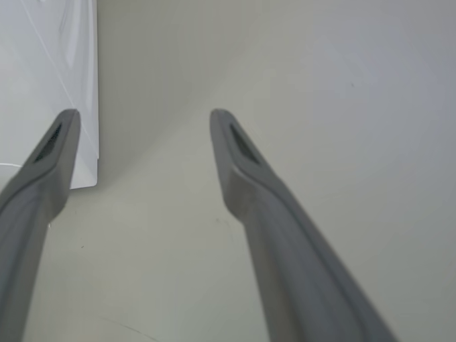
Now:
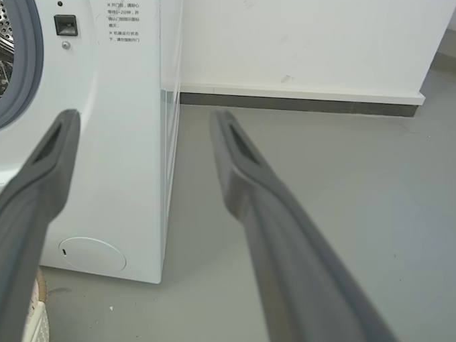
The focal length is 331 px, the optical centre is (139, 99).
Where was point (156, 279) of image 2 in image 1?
[91, 182]
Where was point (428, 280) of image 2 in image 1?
[389, 103]
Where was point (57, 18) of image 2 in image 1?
out of view
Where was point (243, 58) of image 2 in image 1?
out of view
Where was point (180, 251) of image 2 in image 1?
[117, 144]
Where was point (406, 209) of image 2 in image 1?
[358, 34]
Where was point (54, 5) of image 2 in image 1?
out of view
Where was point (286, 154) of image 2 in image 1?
[222, 5]
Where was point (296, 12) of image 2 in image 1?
out of view
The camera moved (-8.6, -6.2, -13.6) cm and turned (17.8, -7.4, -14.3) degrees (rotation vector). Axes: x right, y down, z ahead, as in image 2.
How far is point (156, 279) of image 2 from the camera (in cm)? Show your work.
Match in image 1: (91, 182)
Lens distortion: small
Without the rotation = (91, 182) rotated by (-17.8, 7.4, 14.3) degrees = (95, 290)
Parallax in x = 95 − 156 = -61 px
Pixels from centre = 95 − 139 = -44 px
Depth = (focal length × move right − pixels from centre × move ahead) ÷ parallax = (331 × (-8.6) − (-44) × (-13.6)) ÷ (-61) = (-2846.6 − 598.4) ÷ (-61) = -3445 ÷ (-61) = 56.5 cm
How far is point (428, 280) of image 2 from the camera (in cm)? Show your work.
Match in image 1: (389, 103)
Lens distortion: too large to triangulate
Estimated depth ≈ 55.5 cm
